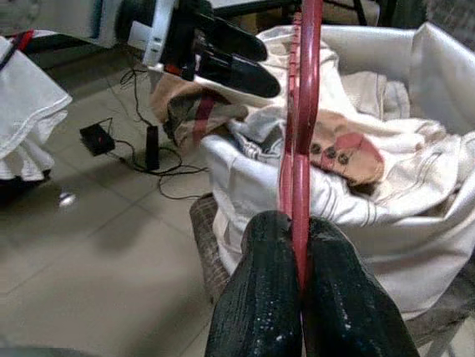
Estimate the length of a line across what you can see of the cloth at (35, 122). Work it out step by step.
Physical size ~ 21.1 cm
Edges: (35, 66), (35, 180)
Apparent size = 180 - 66 = 114 px
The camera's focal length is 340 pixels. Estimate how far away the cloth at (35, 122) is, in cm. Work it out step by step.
Distance = focal length * physical size / apparent size = 340 * 21.1 / 114 = 62.9 cm
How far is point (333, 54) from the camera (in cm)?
50.7
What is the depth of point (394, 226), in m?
0.291
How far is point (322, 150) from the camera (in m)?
0.315
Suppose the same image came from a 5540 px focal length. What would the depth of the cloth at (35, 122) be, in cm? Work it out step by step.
Distance = focal length * physical size / apparent size = 5540 * 21.1 / 114 = 1025.4 cm
